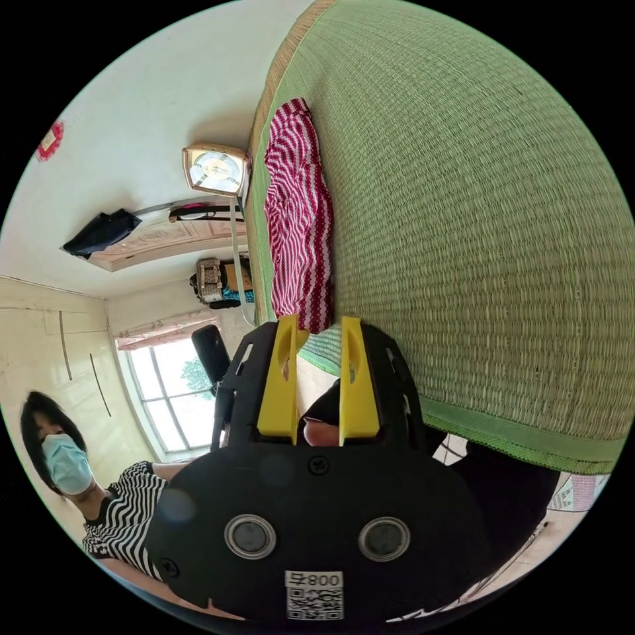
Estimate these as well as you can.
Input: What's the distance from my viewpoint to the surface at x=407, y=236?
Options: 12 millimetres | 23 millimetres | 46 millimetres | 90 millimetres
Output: 90 millimetres
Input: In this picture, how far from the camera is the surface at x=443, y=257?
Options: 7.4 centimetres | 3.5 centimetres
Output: 7.4 centimetres
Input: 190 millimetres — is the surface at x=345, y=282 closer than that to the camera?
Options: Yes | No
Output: Yes
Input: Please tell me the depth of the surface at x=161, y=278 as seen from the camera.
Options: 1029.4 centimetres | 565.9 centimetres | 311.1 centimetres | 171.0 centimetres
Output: 171.0 centimetres
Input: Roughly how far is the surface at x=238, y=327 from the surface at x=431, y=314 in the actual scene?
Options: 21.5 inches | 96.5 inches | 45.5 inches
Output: 96.5 inches
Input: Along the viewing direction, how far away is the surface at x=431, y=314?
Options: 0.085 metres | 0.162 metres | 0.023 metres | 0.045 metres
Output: 0.085 metres
